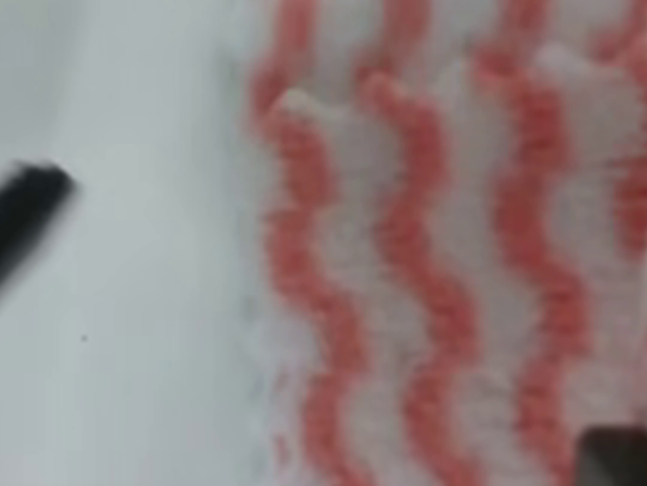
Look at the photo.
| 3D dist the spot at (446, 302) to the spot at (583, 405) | 2 cm |
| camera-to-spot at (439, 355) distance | 18 cm |
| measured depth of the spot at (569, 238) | 18 cm |
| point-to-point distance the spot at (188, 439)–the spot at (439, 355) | 4 cm |
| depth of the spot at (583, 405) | 18 cm |
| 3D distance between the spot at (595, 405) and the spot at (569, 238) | 2 cm |
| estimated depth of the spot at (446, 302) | 18 cm |
